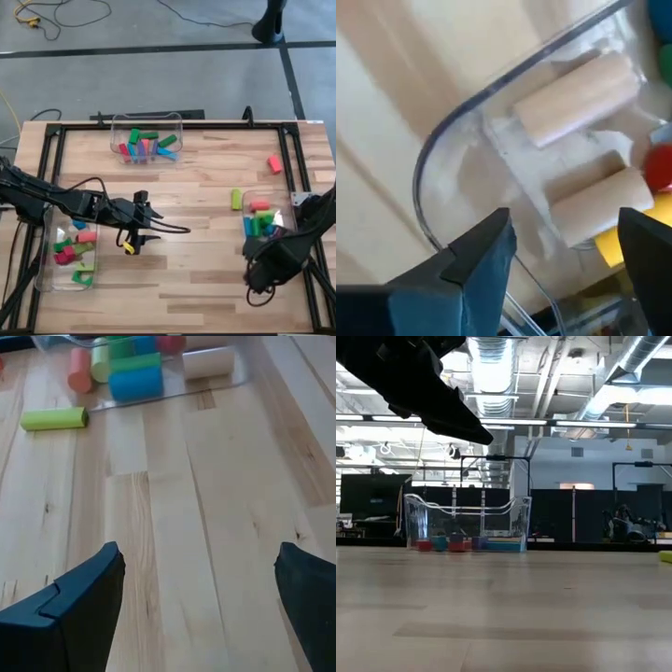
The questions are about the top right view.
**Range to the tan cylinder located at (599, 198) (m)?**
0.199

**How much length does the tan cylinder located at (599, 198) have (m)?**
0.064

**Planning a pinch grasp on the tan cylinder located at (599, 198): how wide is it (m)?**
0.030

